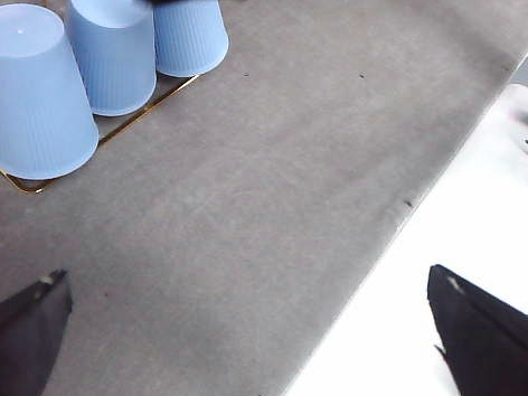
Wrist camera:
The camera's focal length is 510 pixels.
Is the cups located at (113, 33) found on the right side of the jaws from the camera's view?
no

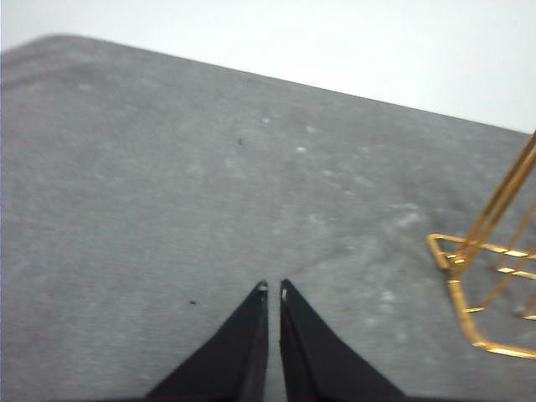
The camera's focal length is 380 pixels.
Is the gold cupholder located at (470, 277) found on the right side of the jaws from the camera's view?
yes

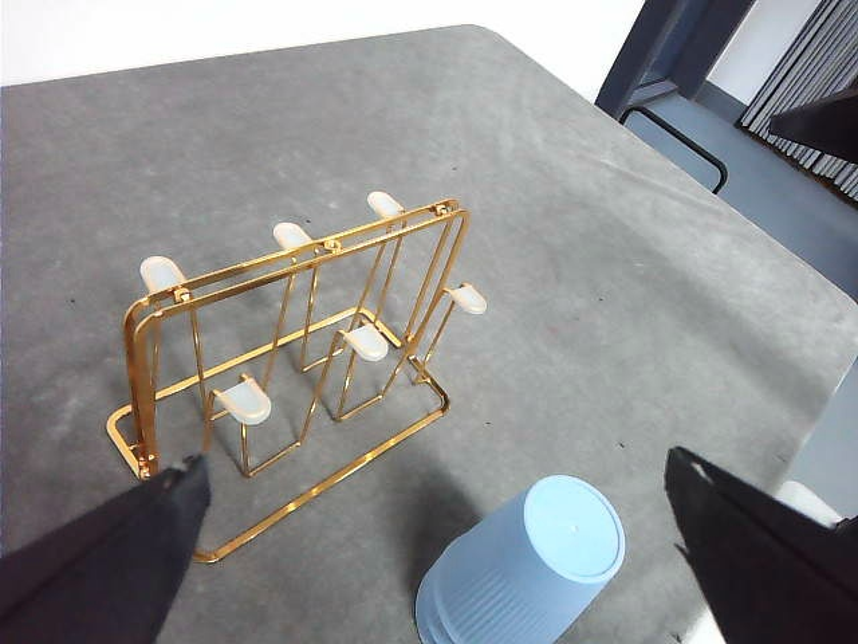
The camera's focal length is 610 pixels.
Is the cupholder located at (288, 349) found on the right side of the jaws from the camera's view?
no

